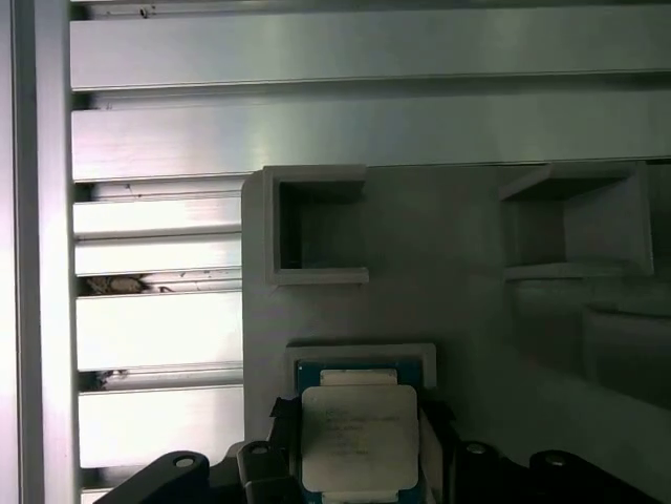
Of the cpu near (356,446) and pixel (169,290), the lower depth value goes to the cpu near (356,446).
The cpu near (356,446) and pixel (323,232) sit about 8.3 centimeters from each other.
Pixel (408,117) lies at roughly 17.9 centimeters from the camera.
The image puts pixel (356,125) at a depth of 17.8 centimeters.
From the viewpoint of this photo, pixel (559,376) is 17.1 centimeters away.
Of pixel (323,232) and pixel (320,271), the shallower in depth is pixel (320,271).
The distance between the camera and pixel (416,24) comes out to 18.1 centimeters.
